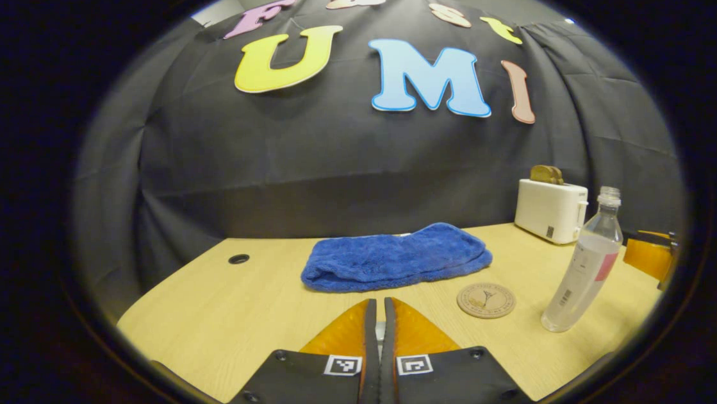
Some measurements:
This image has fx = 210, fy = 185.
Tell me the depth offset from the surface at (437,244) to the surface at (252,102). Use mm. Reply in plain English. The gap is 66 millimeters.
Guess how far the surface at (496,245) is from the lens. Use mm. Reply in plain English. About 431 millimeters from the camera.
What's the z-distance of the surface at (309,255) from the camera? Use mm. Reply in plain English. That's 442 millimeters.
